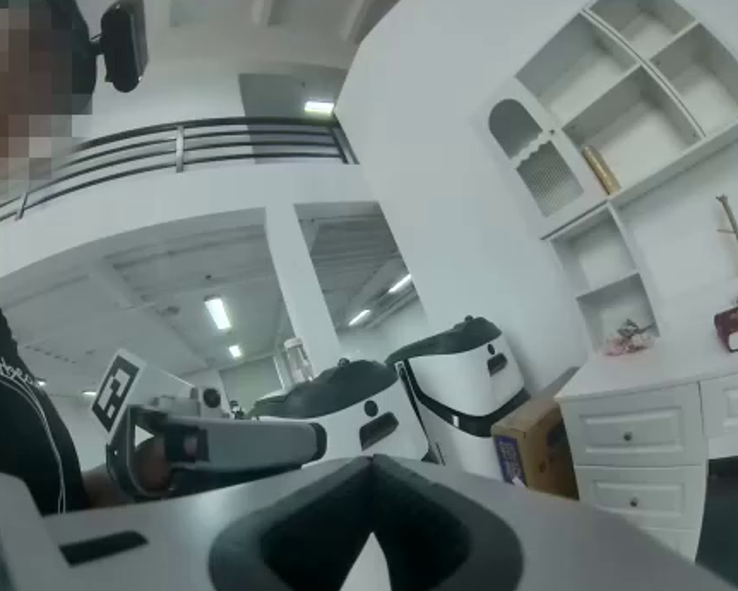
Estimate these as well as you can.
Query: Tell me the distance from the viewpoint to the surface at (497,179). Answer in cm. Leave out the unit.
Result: 131.1
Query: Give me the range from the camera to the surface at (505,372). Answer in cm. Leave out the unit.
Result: 112.0
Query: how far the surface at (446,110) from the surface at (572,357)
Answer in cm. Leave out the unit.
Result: 164.3
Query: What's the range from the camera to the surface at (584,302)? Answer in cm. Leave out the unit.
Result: 87.3
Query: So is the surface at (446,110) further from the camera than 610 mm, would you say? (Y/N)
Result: Y
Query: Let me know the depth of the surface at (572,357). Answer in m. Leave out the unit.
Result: 1.056
